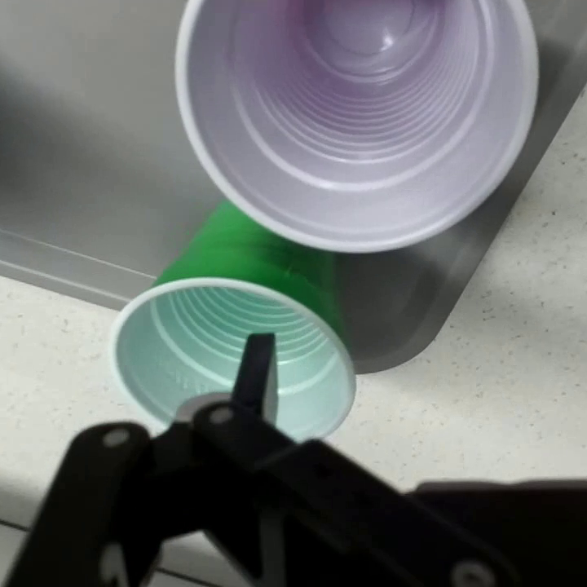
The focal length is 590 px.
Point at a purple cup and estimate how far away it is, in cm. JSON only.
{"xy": [357, 100], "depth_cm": 24.7}
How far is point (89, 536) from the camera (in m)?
0.083
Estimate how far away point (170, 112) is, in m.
0.287
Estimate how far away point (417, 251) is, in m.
0.321
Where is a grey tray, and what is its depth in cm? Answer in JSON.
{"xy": [49, 190], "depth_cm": 32.0}
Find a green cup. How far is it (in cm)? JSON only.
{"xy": [244, 284], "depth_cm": 19.4}
